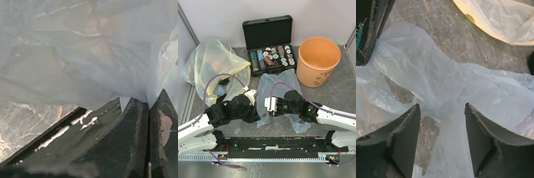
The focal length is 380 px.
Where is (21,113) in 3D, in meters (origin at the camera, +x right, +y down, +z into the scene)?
(-0.047, 0.017, 0.291)

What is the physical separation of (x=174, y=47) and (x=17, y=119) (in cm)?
18.3

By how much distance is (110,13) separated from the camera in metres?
0.130

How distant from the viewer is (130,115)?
0.373ft

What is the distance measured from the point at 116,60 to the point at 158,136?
4.3 cm

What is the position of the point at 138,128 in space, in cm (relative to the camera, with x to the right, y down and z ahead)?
(1.4, 1.0, 10.3)

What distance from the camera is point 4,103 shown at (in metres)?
0.285

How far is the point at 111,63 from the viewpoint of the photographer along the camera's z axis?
0.432 feet

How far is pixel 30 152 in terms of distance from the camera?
302mm

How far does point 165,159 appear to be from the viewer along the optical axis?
0.081 metres

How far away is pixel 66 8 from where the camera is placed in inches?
5.25

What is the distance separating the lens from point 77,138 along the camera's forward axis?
30.9cm

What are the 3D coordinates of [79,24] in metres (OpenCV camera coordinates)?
(-0.003, -0.023, 0.133)

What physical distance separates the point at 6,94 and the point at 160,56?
0.165 meters

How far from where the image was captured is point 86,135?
0.311m
